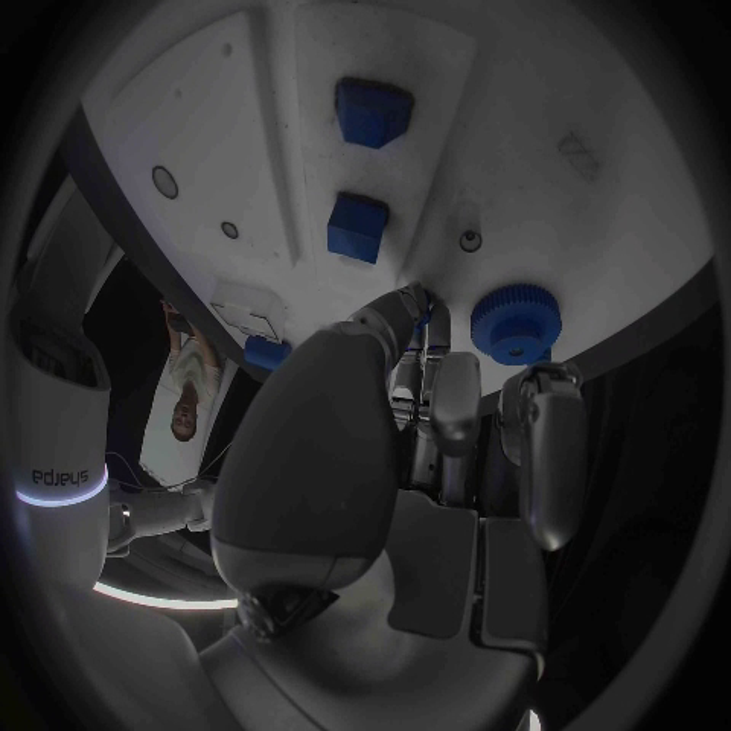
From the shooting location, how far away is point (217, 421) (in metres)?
1.222

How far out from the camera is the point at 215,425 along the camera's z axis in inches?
47.77

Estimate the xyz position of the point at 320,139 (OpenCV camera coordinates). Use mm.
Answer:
(-18, -67, 58)

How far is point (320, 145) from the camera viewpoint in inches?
2.38

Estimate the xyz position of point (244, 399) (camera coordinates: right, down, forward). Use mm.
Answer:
(-879, 190, 1327)

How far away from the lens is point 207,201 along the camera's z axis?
0.276ft

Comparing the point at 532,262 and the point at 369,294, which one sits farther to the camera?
the point at 369,294

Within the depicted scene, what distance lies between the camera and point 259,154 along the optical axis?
0.064 meters

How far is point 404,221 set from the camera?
0.272ft

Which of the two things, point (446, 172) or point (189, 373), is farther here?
point (189, 373)

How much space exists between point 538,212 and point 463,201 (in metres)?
0.035

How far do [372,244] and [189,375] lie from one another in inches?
60.57

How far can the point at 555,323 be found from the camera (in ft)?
0.312

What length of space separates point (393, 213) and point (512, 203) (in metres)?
0.053

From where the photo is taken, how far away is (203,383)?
1.095m

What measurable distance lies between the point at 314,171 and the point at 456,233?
0.224ft

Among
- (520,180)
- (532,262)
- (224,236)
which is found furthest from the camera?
(224,236)

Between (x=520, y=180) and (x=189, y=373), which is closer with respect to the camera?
(x=520, y=180)

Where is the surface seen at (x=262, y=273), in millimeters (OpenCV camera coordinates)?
(-85, -60, 150)

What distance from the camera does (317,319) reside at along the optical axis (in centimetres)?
19.4

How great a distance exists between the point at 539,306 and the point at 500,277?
27mm

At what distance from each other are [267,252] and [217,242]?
0.042 m

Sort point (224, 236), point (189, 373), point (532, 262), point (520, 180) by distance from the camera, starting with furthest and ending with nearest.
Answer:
point (189, 373), point (224, 236), point (532, 262), point (520, 180)
